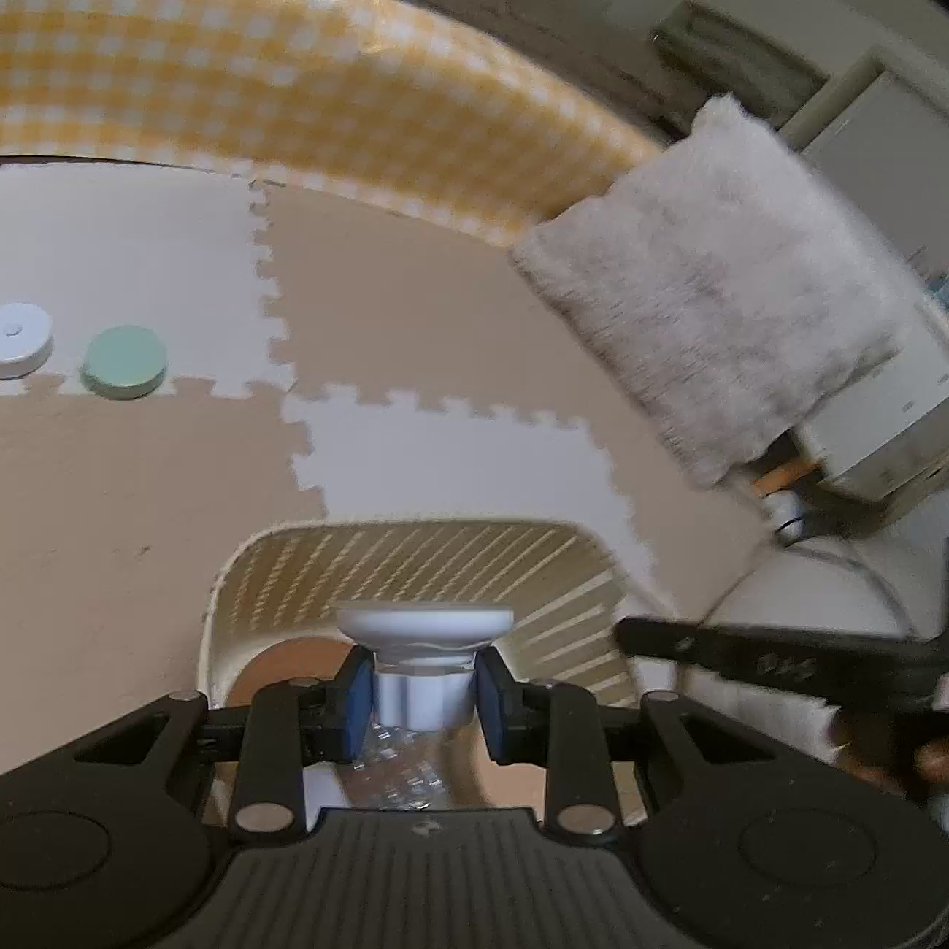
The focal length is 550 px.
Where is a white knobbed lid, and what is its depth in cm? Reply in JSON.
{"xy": [424, 647], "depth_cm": 13.2}
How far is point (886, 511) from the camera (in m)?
0.877
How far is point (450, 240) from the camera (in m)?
0.549
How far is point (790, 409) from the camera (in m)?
0.491
